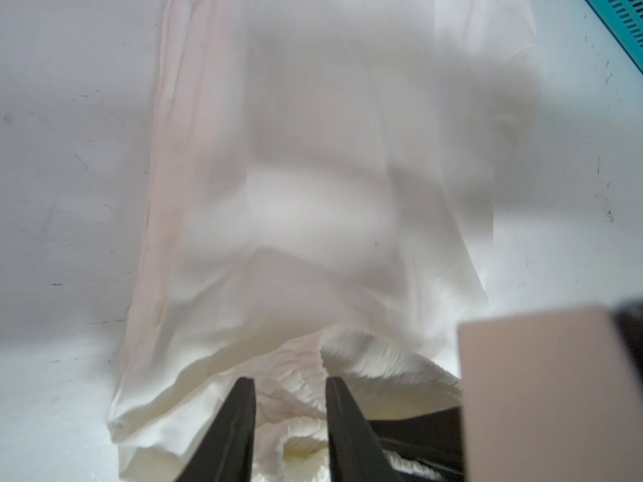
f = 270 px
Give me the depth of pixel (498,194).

28 cm

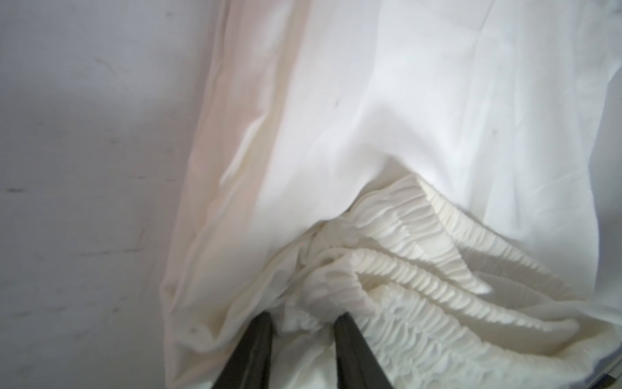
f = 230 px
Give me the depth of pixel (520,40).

14 cm

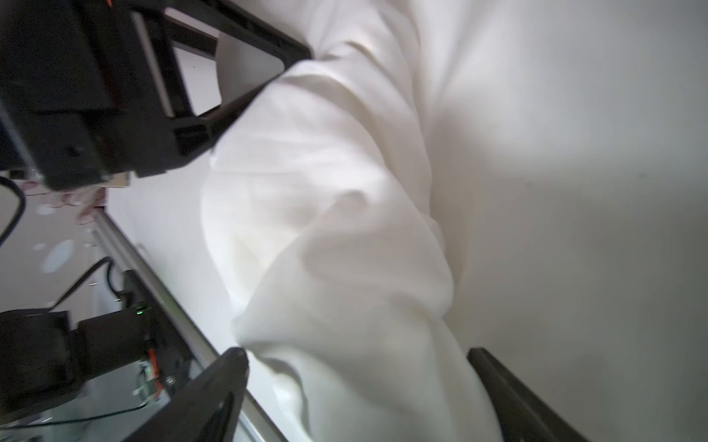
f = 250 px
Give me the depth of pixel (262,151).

9 cm

